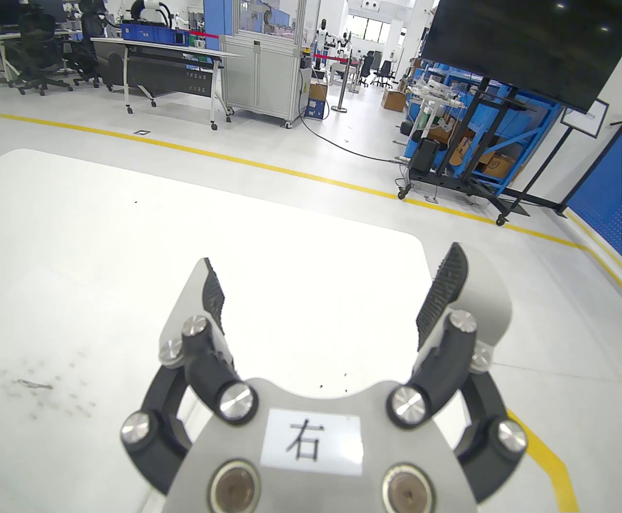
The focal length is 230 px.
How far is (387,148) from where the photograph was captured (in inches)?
123.55

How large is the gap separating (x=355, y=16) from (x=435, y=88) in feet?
13.499

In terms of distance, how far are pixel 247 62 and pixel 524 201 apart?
3.568 metres

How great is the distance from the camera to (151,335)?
10.91 inches

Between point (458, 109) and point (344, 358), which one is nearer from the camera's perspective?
point (344, 358)

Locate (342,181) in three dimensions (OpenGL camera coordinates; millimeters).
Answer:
(270, 585, -2229)

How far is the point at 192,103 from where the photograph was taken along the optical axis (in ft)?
10.527

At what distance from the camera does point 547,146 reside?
222.7cm

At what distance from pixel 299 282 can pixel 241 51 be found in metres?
3.262

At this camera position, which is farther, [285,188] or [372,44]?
[372,44]

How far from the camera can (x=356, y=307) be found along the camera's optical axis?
14.19 inches

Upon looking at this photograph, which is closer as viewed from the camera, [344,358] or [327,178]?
[344,358]

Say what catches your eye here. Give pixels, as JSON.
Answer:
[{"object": "key", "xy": [34, 384]}]

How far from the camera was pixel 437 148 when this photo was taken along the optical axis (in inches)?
83.64

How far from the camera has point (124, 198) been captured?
0.449m

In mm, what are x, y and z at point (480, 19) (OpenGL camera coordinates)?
(1131, 1533, -1471)

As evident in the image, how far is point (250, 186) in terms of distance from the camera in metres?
1.927

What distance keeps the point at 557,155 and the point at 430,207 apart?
1578 mm
